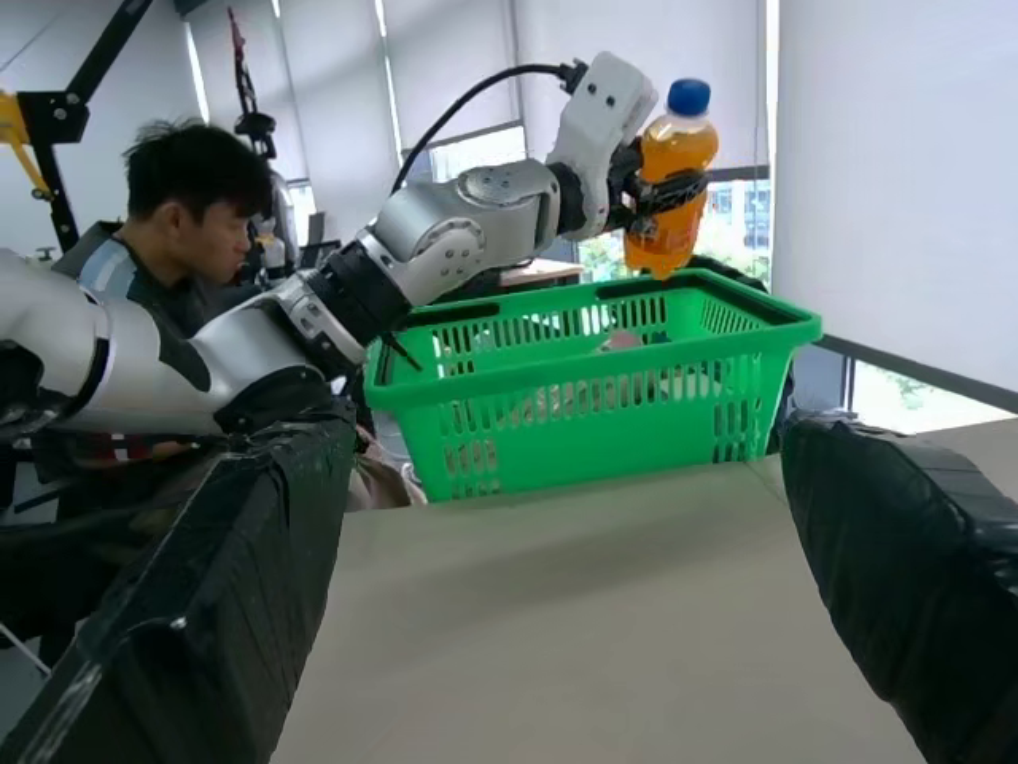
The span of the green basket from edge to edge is 13.8 in.
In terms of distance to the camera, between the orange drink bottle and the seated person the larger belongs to the seated person.
